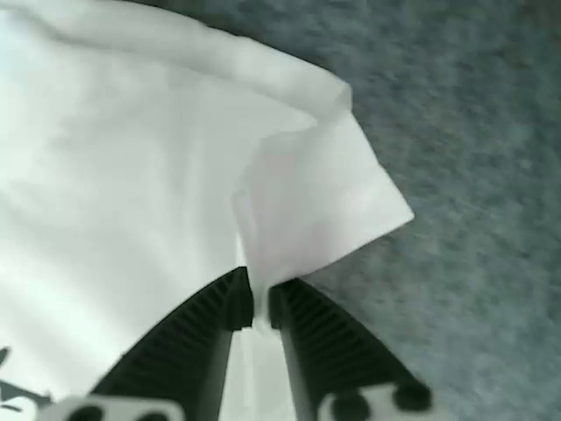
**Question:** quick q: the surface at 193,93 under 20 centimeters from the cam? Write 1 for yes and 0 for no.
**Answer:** 1

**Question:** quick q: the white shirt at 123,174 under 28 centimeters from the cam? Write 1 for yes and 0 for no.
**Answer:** 1

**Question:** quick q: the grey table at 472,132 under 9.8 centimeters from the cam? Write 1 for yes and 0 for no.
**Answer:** 0

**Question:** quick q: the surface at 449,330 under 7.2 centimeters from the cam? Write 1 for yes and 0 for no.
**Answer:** 0

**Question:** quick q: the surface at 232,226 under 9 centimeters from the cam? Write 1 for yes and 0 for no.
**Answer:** 0

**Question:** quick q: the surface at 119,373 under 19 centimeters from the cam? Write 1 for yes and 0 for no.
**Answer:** 1

